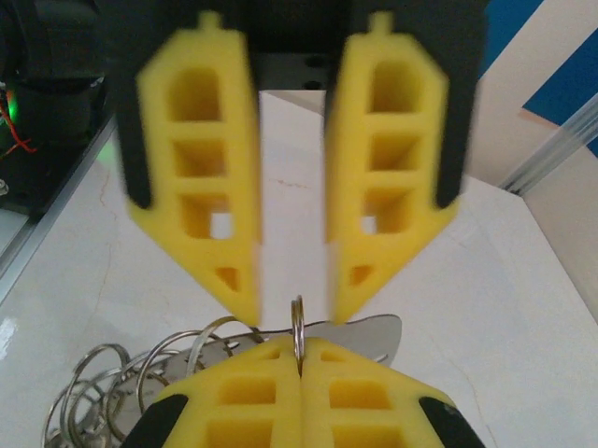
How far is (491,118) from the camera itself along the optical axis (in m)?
0.68

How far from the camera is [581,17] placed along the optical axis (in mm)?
551

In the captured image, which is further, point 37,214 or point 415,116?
point 37,214

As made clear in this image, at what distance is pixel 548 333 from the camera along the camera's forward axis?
474mm

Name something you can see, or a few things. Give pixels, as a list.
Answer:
- keyring (297, 329)

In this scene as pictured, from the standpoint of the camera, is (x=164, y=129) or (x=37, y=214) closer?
(x=164, y=129)

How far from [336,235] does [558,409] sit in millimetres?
464

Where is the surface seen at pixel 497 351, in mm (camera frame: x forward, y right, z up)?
(414, 228, -145)

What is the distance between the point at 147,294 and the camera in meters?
0.29

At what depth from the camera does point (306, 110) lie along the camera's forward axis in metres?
0.59

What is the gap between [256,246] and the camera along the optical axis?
80 mm

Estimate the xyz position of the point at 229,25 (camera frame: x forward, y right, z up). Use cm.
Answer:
(6.8, -1.3, 3.7)

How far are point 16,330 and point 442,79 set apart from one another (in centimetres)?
29.0

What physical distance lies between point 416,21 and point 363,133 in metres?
0.02

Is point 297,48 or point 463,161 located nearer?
point 463,161

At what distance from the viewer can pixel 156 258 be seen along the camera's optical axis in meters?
0.32

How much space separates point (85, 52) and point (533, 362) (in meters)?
0.55

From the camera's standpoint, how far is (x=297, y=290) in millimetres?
355
